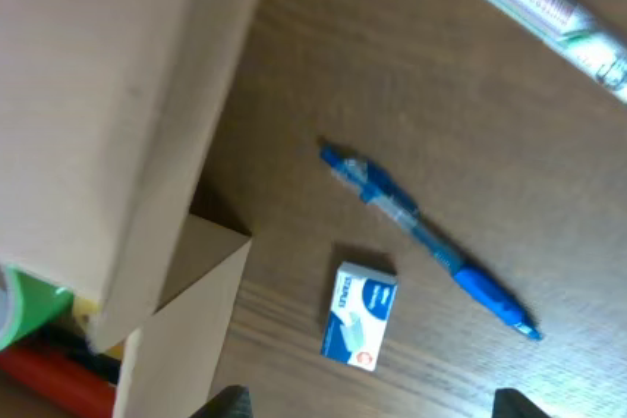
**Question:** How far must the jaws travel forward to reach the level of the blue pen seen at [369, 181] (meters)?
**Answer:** about 0.148 meters

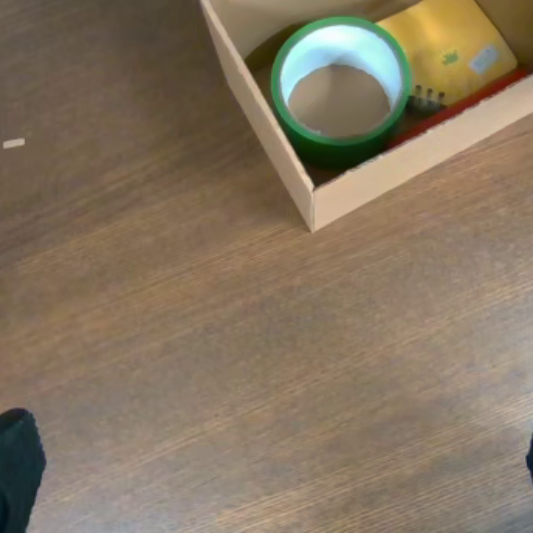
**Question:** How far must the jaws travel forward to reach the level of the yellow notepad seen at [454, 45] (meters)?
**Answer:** about 0.320 meters

